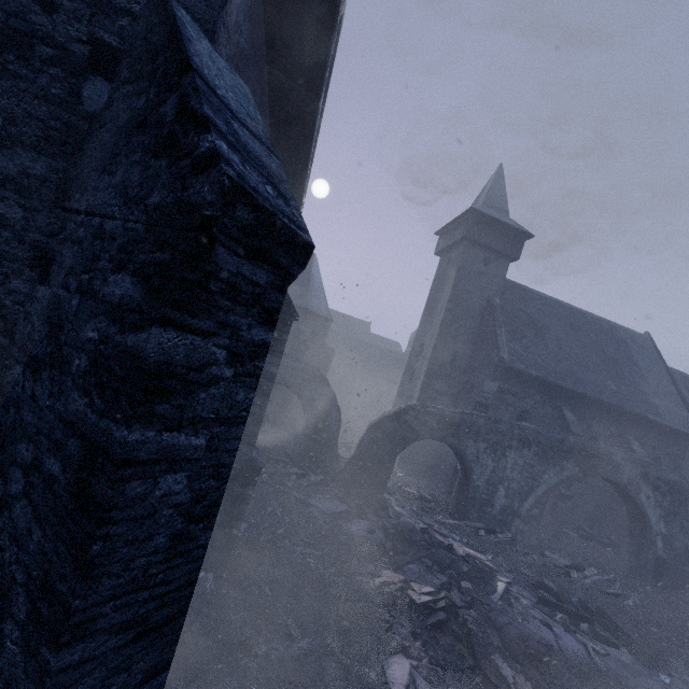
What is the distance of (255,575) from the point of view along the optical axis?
249 inches

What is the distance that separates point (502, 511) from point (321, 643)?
32.9 feet

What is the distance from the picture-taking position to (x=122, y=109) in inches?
79.4

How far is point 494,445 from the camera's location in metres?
13.1

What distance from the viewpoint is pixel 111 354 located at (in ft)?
5.15

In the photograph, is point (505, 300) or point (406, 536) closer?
point (406, 536)

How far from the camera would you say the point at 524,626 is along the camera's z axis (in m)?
7.44

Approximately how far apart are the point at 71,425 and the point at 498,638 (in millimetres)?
7929

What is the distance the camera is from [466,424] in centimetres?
1297

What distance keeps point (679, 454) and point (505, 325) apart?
12.3 m

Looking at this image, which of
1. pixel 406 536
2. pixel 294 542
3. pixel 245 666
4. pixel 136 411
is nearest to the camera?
pixel 136 411

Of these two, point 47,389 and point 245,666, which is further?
point 245,666

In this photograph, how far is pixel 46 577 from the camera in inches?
57.5

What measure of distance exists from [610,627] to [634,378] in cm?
1677

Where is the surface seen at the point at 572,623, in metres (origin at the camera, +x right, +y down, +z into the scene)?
(5.83, 7.15, 8.82)

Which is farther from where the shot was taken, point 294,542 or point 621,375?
point 621,375

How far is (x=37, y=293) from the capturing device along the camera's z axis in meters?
2.09

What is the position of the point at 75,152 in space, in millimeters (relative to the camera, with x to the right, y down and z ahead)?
(-1698, -1215, 2178)

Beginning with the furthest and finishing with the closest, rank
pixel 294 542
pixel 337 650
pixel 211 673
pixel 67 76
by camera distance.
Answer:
pixel 294 542 > pixel 337 650 > pixel 211 673 > pixel 67 76

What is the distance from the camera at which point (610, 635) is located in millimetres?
8695

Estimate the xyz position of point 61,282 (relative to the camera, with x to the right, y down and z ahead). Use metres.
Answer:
(-1.62, -0.35, 1.97)

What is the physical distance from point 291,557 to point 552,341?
1886 centimetres

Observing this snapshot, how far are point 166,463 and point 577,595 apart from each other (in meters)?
13.7
